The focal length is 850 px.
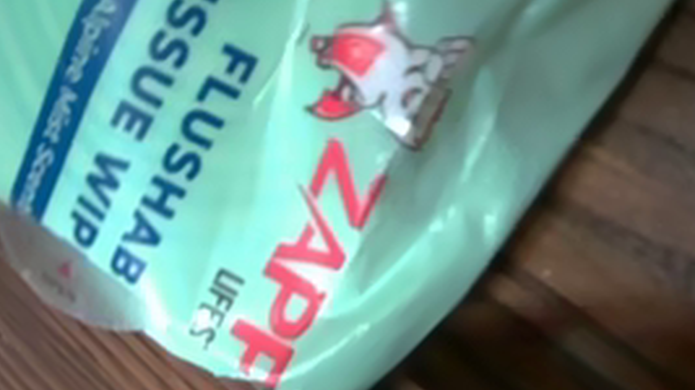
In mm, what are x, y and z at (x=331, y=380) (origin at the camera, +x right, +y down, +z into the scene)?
(-2, 18, 84)

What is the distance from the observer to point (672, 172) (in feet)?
0.29

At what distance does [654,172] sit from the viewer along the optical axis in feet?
0.29

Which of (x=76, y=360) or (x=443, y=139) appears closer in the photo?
(x=443, y=139)

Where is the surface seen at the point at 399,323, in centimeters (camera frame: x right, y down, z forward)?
(0.5, 1.2, 8.3)

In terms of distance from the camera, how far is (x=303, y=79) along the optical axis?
74 millimetres

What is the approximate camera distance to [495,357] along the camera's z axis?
10.2 centimetres

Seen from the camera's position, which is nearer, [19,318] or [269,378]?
[269,378]

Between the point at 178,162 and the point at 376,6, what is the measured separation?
0.02 metres

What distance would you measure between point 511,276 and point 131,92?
49 mm

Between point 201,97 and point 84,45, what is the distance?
13 mm

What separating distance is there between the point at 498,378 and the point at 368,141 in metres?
0.04

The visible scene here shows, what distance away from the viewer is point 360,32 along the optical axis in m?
0.07

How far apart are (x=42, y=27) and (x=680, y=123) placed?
64 mm

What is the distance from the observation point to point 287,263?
0.08m

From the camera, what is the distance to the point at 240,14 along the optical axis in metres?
0.07

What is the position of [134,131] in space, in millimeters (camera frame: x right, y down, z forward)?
(-20, -6, 79)

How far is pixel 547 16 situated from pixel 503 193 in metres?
0.02

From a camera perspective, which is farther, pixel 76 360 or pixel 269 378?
pixel 76 360

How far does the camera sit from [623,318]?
93 millimetres

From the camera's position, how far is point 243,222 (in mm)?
80
